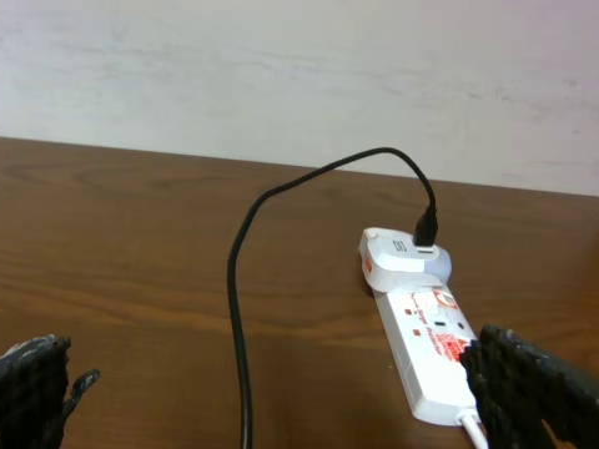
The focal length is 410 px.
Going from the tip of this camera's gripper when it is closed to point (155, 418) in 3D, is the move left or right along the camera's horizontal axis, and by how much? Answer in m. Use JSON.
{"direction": "left", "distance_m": 0.081}

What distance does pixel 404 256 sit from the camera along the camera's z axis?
35.0 cm

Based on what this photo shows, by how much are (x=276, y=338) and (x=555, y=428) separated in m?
0.265

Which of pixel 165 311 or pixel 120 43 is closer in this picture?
pixel 165 311

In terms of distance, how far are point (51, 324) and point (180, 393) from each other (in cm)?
12.0

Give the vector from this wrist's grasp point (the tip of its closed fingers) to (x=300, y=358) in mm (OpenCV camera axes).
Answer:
(10, 67, 213)

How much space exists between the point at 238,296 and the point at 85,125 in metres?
0.402

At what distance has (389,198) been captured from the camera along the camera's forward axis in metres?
0.563

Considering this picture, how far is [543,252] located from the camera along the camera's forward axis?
497mm

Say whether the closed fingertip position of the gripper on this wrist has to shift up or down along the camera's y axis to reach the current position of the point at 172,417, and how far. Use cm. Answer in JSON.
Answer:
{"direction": "down", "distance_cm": 8.8}

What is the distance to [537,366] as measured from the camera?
0.076 m

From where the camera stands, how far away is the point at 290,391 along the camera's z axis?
28.3cm

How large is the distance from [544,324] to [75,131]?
2.070 ft

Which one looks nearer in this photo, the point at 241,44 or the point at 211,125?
the point at 241,44

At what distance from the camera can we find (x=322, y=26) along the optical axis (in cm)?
53.2

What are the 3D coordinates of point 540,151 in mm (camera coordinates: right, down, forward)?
(359, -110, 642)

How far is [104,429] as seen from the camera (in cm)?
23.5

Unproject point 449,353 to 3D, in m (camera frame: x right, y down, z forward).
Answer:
(0.107, 0.093, 0.304)

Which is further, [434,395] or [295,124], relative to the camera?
[295,124]

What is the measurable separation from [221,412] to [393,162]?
1.562 ft

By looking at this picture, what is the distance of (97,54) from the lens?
0.526 metres

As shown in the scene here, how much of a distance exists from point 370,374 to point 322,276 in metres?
0.113

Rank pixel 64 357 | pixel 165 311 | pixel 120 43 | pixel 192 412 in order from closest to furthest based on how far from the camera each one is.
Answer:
pixel 64 357 → pixel 192 412 → pixel 165 311 → pixel 120 43

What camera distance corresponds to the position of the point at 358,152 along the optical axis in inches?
24.59

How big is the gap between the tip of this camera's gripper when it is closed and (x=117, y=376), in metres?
0.220

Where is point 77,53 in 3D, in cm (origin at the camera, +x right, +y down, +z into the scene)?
(-30.3, -23.5, 52.2)

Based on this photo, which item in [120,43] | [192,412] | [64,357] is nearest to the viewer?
[64,357]
